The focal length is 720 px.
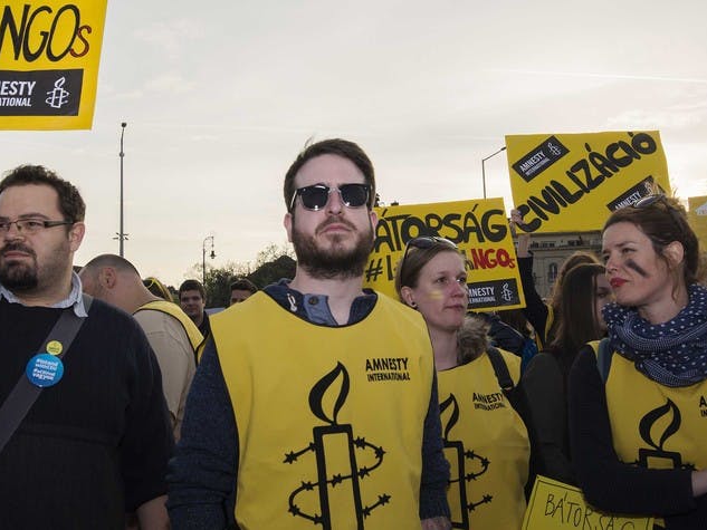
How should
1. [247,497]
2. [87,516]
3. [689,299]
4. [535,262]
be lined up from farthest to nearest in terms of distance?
[535,262]
[689,299]
[87,516]
[247,497]

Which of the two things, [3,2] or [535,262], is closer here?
[3,2]

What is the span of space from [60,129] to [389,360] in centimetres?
183

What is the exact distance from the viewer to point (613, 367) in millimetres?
3347

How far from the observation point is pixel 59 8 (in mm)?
3299

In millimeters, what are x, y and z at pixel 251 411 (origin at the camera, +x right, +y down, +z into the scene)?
(-346, 498, 2431)

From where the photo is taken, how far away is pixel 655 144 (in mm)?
7545

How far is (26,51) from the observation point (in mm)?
3253

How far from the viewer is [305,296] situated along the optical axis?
2.63m

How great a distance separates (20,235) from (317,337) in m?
1.56

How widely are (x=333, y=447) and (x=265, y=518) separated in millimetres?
317

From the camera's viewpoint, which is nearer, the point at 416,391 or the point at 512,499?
the point at 416,391

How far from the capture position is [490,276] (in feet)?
27.2

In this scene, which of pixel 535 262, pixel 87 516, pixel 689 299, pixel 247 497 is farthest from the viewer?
pixel 535 262

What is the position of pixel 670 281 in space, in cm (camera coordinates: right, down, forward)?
(143, 8, 343)

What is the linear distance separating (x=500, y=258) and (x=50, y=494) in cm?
635

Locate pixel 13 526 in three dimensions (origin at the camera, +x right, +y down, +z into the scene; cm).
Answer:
(-133, 103, 272)

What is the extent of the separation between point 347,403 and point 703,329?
1653mm

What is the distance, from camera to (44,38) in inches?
129

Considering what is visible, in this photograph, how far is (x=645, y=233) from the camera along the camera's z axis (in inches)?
136

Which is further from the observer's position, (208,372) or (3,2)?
(3,2)

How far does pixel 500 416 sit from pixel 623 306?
98 cm

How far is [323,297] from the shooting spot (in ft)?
8.62
